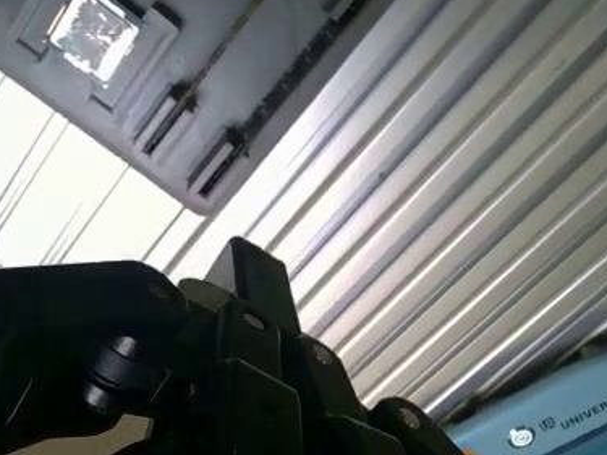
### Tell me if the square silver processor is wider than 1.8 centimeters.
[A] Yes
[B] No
A

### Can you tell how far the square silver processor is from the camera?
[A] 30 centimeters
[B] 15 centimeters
A

